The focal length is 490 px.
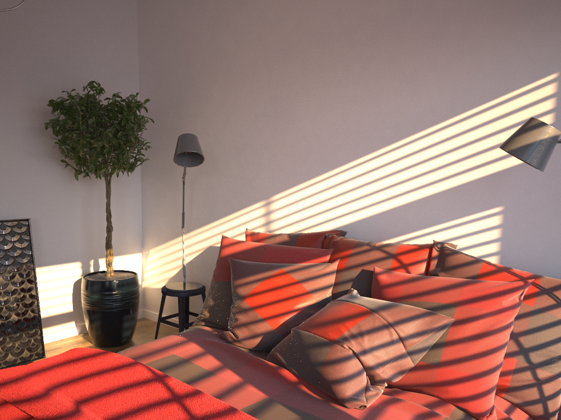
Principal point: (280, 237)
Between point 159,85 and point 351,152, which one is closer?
point 351,152

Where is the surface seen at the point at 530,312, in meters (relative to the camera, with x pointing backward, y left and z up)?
(-2.11, -1.09, -0.33)

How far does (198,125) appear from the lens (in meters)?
3.85

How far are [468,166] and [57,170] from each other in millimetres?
2997

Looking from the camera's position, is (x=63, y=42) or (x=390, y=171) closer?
(x=390, y=171)

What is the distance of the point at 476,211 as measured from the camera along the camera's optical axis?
2574 millimetres

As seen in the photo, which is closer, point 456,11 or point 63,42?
point 456,11

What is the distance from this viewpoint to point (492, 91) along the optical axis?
2.47 m

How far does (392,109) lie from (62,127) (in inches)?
86.3

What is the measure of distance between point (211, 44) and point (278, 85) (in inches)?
29.8

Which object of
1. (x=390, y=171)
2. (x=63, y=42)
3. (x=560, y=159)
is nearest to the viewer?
(x=560, y=159)

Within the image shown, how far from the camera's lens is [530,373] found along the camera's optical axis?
201 cm

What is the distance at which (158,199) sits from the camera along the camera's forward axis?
425 centimetres

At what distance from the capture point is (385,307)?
206cm

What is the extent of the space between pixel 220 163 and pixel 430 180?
1674 millimetres

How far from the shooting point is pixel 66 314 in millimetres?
3957

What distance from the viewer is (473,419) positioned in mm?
1842

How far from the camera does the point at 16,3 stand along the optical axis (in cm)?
344

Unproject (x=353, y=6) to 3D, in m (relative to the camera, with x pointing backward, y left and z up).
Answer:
(-2.91, -0.44, 1.38)

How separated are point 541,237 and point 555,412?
84 cm

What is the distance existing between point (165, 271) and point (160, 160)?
0.97 meters

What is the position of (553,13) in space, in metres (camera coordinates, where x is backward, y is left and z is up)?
(-2.27, -1.28, 1.04)

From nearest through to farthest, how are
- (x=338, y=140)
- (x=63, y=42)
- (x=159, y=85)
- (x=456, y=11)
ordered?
1. (x=456, y=11)
2. (x=338, y=140)
3. (x=63, y=42)
4. (x=159, y=85)
